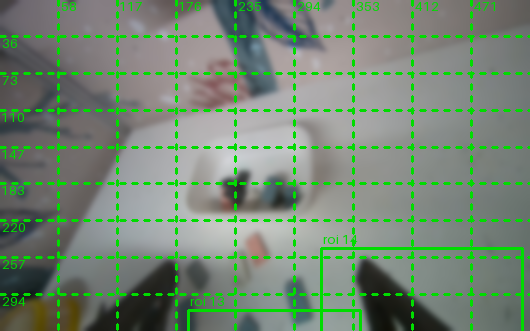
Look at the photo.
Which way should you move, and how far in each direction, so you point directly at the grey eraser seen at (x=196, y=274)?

126 millimeters to the left; 227 millimeters down.

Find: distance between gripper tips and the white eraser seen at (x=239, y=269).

About 248 millimeters.

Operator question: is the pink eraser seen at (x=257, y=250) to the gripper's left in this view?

Yes.

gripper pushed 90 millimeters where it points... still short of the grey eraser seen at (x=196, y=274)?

Yes.

